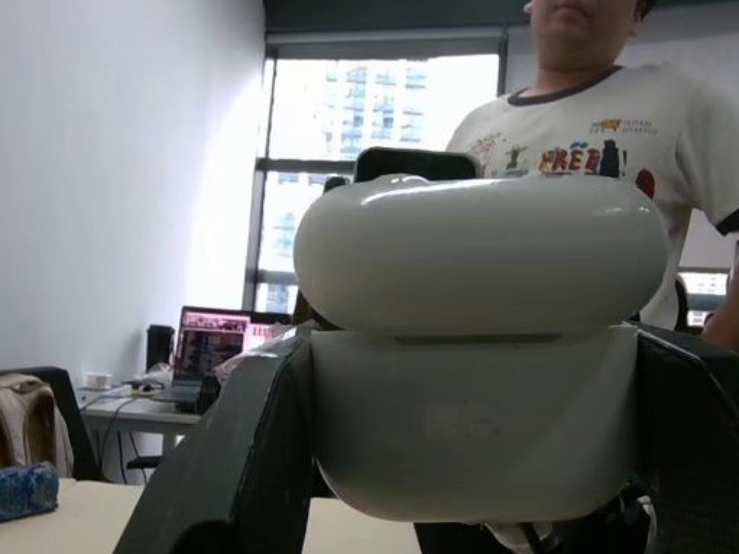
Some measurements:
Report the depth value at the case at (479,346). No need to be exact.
Roughly 9 cm.

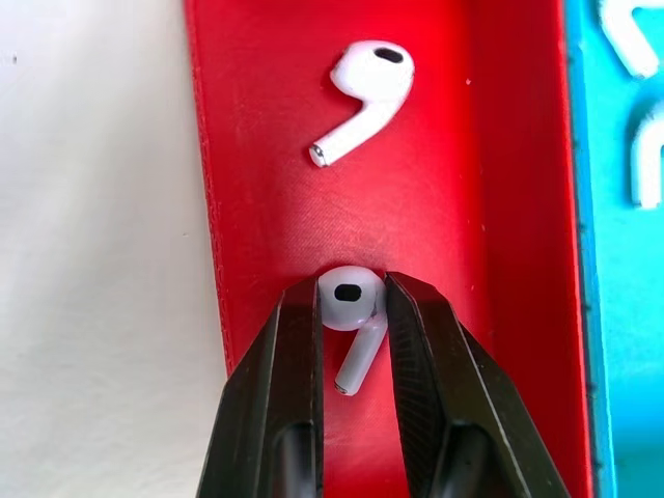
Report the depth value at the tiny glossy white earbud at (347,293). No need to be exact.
Roughly 10 cm.

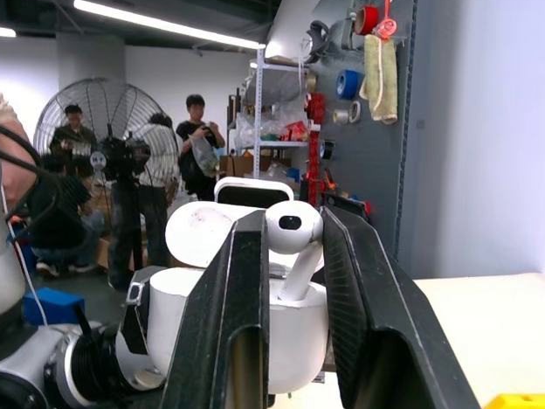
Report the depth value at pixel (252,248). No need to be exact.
Roughly 7 cm.

